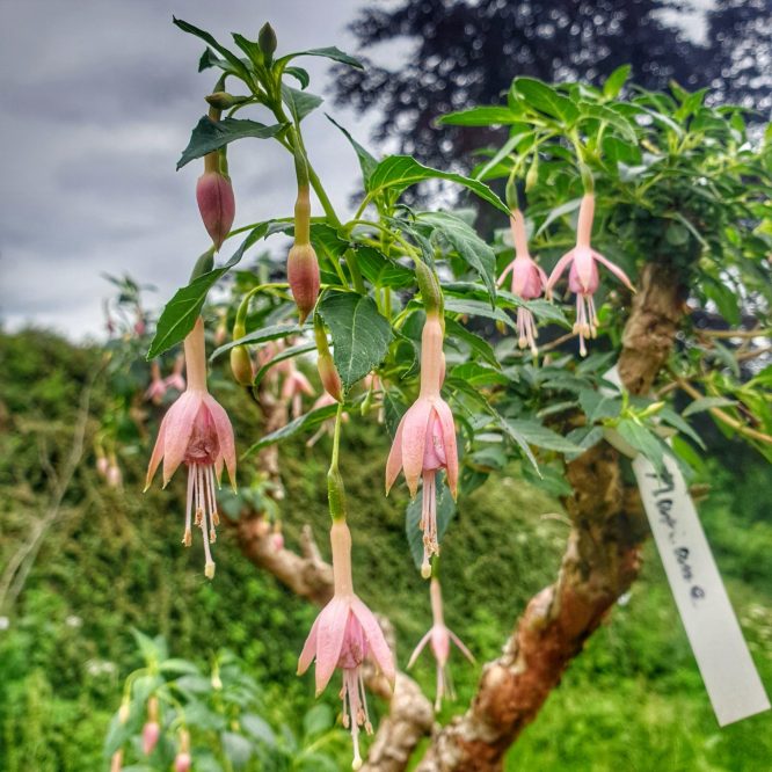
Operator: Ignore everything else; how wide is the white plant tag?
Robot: Approx. 2.2 centimeters
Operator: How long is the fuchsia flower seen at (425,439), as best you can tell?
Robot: Approx. 6.8 centimeters
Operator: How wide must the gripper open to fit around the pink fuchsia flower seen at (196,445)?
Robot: Approx. 2.2 centimeters
